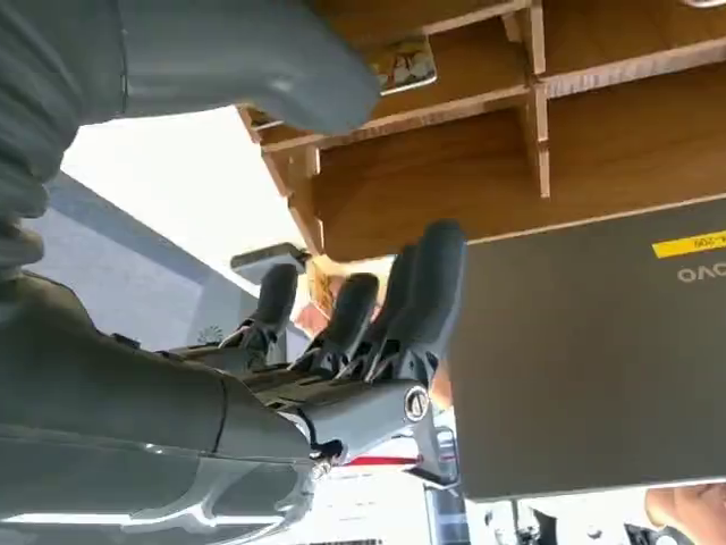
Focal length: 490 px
Prompt: What distance separates the spot at (457, 175) from the camera? (Unit: cm) Roughly is fine. Digits only.
Response: 22

Prompt: What distance separates the spot at (604, 201) from the camera? (Unit: cm) Roughly is fine. Digits only.
Response: 20

Prompt: What distance separates the spot at (646, 109) from the camera? (Unit: cm) Roughly is fine. Digits only.
Response: 21

